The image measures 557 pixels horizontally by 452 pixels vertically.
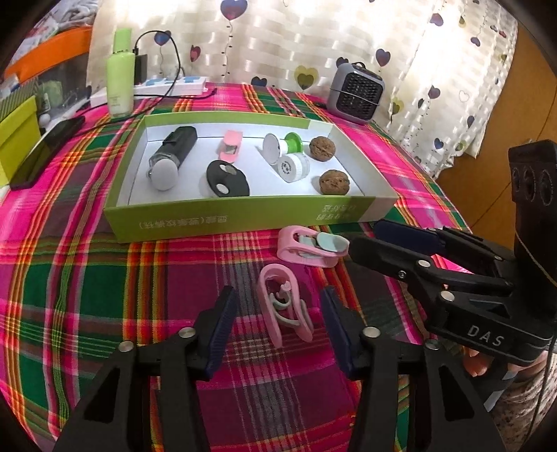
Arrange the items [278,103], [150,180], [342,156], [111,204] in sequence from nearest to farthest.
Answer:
[111,204], [150,180], [342,156], [278,103]

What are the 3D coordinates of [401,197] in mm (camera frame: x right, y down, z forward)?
(169, -54, 256)

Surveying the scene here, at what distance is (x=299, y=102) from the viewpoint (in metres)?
0.41

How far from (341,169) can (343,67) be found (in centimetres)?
28.4

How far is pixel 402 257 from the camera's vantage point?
0.11 meters

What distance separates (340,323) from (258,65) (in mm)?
580

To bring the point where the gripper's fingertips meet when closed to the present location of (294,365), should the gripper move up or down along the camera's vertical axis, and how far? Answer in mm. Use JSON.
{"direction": "down", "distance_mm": 40}

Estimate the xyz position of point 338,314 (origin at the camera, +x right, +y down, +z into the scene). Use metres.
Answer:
(0.027, 0.035, 0.088)

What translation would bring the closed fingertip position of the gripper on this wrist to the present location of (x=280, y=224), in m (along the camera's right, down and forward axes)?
(0.002, -0.044, 0.030)

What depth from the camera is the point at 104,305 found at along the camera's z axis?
0.318 feet

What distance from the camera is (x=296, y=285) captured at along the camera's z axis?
12.3 centimetres

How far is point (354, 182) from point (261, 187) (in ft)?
0.39

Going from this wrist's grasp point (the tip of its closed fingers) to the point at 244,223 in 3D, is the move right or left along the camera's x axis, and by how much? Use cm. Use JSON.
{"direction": "left", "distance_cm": 2.3}

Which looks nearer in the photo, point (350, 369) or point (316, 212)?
point (350, 369)

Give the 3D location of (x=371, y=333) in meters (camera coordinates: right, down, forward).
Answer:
(0.037, 0.039, 0.073)

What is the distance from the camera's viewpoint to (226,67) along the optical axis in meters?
0.40

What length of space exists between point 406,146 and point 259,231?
0.91m

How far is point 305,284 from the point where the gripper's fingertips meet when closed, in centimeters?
2.3

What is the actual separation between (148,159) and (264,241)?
15.0cm

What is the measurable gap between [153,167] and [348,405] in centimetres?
21.9

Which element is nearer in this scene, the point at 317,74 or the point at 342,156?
the point at 342,156

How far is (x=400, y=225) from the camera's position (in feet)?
0.47

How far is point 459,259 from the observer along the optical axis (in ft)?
0.40

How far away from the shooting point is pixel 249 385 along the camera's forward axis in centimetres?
9.6

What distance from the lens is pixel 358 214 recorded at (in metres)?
0.18

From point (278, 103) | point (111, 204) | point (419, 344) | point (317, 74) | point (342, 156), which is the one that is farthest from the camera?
point (317, 74)

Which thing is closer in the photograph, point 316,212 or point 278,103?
point 316,212
